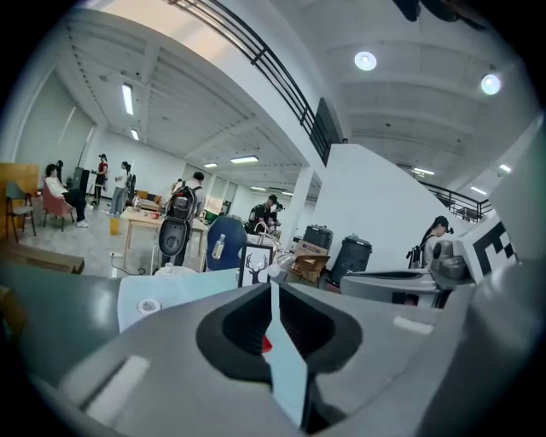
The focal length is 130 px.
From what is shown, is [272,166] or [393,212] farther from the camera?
[272,166]

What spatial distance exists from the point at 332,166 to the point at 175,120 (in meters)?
4.168

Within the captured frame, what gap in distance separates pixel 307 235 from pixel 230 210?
363.1 cm

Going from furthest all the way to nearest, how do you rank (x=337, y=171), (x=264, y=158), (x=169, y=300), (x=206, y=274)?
(x=264, y=158)
(x=337, y=171)
(x=206, y=274)
(x=169, y=300)

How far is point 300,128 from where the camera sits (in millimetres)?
2051

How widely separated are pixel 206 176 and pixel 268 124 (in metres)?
4.221

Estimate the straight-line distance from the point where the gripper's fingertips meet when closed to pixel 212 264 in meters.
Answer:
1.163

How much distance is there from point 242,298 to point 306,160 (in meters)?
2.795

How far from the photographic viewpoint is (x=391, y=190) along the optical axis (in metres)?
2.365

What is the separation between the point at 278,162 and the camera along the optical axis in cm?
351.8

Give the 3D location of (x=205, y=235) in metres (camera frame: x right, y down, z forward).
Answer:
(-1.179, 0.260, 2.040)

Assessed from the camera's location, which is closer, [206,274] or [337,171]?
[206,274]

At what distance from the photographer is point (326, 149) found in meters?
3.394

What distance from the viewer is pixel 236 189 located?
5.227 m

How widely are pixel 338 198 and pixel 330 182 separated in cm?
49.7

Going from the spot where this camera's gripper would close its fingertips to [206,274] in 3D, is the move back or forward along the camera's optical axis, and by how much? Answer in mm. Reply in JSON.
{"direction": "forward", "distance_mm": 398}

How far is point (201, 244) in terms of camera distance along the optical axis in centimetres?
201.5

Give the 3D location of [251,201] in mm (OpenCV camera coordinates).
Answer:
(-959, -751, 5271)

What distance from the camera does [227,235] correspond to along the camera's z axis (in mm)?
1228

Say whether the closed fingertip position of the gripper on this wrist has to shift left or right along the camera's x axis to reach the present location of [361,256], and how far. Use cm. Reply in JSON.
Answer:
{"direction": "right", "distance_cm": 155.2}

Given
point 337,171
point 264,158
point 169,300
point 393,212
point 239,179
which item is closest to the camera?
point 169,300

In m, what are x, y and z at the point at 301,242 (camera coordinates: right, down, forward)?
(0.545, 0.460, 2.533)

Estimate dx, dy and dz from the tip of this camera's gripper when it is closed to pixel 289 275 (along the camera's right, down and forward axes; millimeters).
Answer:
(277, 981, 2181)

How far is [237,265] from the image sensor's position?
3.961 ft

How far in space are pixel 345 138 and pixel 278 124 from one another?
3.791 metres

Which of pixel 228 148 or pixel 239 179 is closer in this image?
pixel 228 148

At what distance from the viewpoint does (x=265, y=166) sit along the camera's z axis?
396.4 centimetres
